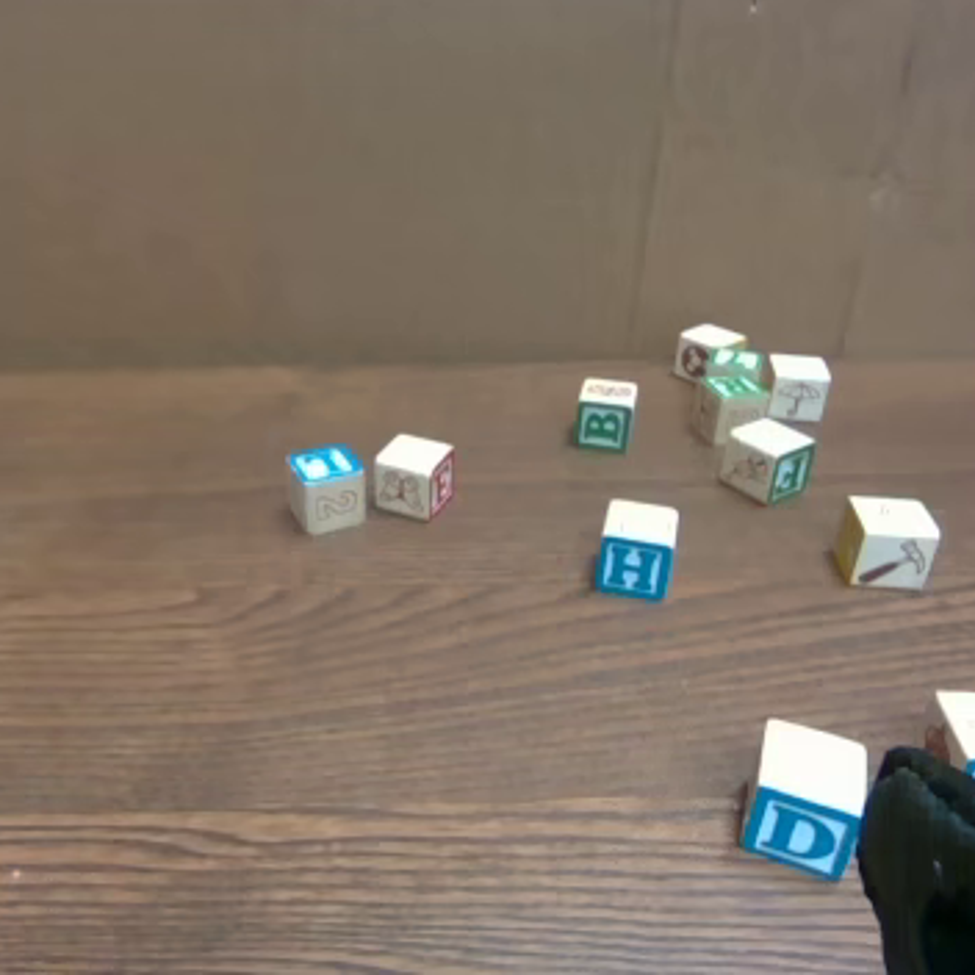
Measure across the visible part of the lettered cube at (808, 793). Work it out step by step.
Real size ≈ 4.1 cm
Opposite edges: (792, 865), (823, 733)
Size in pixels = √((823 − 792)² + (865 − 733)²) = 136 px
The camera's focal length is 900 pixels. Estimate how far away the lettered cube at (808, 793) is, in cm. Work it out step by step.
Depth = focal length × real size ÷ size in pixels = 900 × 4.1 ÷ 136 = 27.1 cm
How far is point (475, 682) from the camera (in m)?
0.345
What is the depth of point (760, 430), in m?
0.462
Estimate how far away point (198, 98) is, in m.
0.549
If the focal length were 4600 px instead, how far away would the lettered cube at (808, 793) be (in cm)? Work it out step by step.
Depth = focal length × real size ÷ size in pixels = 4600 × 4.1 ÷ 136 = 138.7 cm
